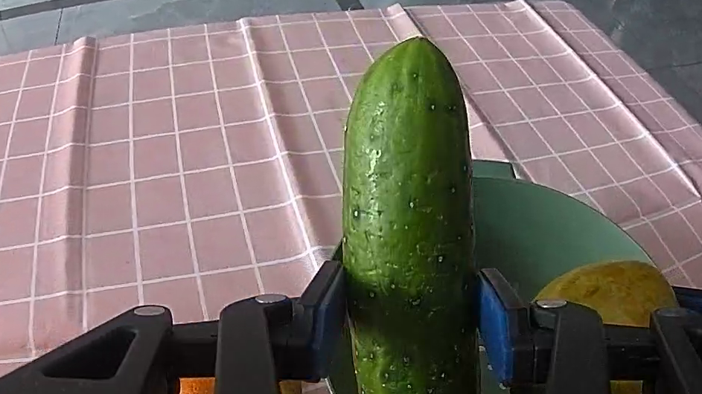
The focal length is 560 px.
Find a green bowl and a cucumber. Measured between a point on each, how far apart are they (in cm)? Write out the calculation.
Green bowl: pixel (534, 231), depth: about 32.9 cm
Cucumber: pixel (406, 150), depth: about 13.0 cm
Gap in the image plane: about 9.0 cm
Depth gap = 32.9 - 13.0 = 19.9 cm
Total distance = sqrt(gap in the image plane^2 + depth gap^2) = sqrt(9.0^2 + 19.9^2) = 21.8 cm
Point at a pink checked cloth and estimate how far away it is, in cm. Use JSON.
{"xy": [5, 204], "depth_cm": 32.6}
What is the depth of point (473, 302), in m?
0.137
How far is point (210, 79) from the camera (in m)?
0.467
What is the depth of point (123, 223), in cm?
34.1
